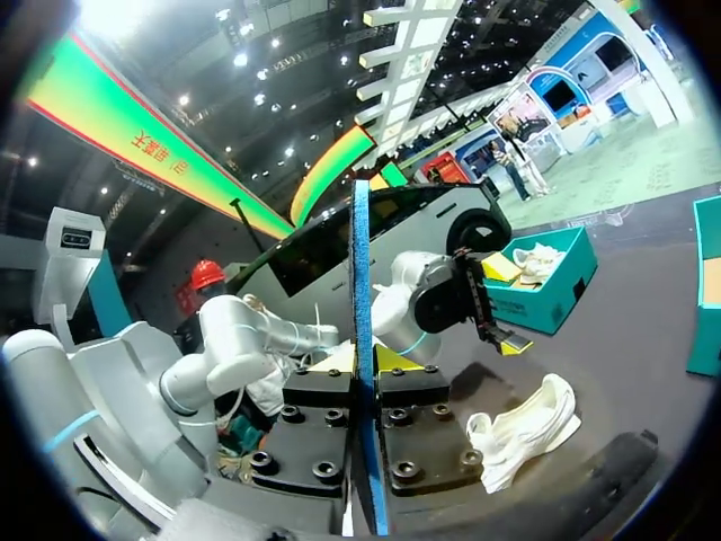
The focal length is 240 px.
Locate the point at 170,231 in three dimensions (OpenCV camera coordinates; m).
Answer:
(-6.002, -0.857, 5.500)

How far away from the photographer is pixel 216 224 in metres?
6.012

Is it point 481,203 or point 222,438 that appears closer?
point 222,438

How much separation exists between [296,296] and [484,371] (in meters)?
2.464

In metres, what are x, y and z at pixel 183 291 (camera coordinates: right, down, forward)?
(-5.384, 0.938, 5.485)

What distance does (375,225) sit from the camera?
2908mm

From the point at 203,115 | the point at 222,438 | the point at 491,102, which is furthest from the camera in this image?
the point at 491,102

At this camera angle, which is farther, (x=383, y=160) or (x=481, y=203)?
(x=383, y=160)

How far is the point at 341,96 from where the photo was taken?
5.621m

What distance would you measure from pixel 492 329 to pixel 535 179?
5.795 m

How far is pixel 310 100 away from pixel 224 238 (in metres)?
4.519

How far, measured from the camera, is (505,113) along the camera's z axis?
570.7 centimetres

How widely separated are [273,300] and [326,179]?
4802 mm

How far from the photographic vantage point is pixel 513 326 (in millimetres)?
603

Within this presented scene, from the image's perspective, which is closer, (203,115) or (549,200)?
(549,200)

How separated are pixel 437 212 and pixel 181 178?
581.7 cm

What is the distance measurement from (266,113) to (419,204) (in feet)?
15.686

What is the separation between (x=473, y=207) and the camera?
2911 mm

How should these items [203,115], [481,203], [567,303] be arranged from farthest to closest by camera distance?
[203,115] → [481,203] → [567,303]

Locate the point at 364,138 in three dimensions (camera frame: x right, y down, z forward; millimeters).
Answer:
(-48, -3698, 6627)

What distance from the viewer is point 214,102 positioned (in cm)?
367.5

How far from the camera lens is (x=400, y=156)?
24.386 ft

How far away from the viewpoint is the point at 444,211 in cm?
286.0
